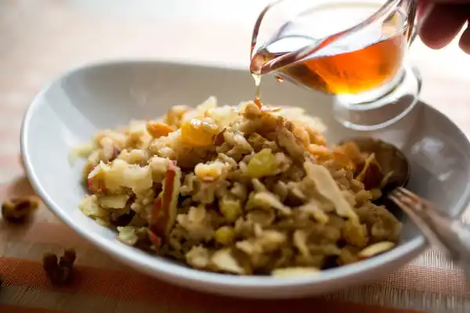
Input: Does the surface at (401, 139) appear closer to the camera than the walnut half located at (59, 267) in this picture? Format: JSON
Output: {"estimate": false}
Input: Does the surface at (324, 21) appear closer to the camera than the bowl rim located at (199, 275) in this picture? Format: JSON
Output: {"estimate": false}
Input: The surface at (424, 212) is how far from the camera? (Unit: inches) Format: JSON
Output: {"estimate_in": 16.0}
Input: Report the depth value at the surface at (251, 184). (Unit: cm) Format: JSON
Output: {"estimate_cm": 42.9}
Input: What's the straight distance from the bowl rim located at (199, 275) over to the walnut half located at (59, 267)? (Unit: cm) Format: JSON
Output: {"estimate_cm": 9.4}
